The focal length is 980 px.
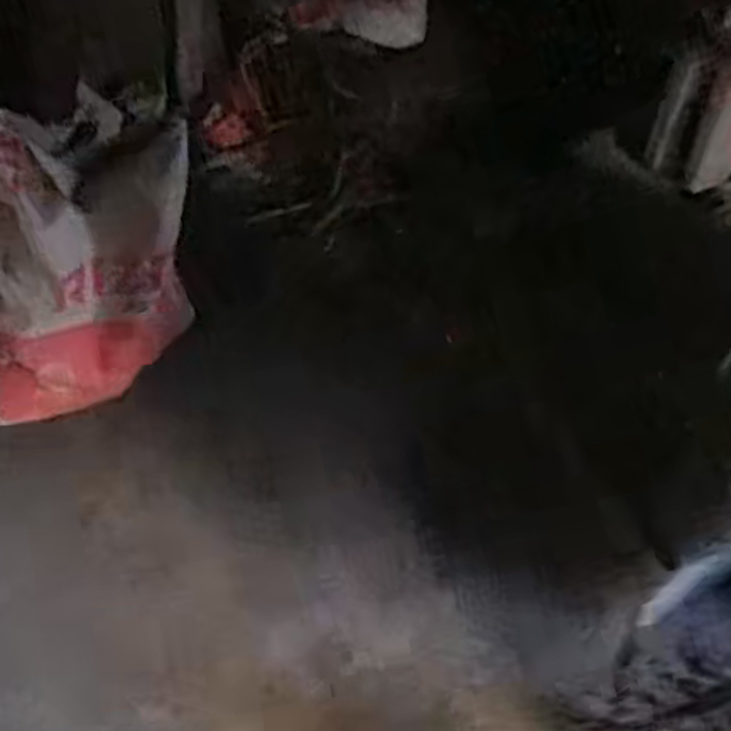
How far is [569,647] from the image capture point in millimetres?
1252

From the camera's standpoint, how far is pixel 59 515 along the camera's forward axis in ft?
4.291

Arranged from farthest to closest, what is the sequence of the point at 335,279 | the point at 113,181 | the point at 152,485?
the point at 335,279 > the point at 152,485 > the point at 113,181

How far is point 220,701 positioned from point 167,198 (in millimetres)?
627

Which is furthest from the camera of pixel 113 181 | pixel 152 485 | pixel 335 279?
pixel 335 279

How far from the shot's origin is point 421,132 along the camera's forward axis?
1.688 metres

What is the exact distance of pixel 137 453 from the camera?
1408mm

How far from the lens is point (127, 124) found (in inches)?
44.36

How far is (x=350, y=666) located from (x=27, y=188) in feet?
2.320

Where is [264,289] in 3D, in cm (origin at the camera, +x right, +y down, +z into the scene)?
(-16.0, -11.8, 152.3)

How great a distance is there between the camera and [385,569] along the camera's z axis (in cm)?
136.4

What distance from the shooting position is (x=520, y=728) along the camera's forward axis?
3.911ft

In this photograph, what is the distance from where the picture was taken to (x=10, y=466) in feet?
4.368

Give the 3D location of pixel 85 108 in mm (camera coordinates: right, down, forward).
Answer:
(-318, -290, 1092)

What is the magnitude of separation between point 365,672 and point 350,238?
657 mm

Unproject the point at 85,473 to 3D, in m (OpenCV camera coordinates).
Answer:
(-0.402, 0.155, 1.358)

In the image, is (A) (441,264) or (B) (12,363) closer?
(B) (12,363)

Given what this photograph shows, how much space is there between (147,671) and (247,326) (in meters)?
0.557

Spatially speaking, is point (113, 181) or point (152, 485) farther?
point (152, 485)

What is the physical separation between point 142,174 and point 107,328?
234 millimetres

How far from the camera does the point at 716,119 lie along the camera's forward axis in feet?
4.971

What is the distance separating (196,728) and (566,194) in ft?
3.160

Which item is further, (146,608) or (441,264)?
(441,264)
